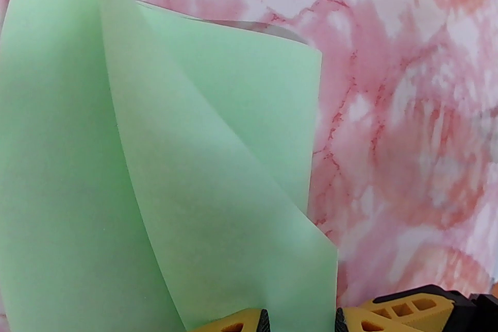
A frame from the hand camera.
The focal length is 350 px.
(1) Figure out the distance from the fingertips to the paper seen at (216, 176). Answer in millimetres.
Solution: 44 mm
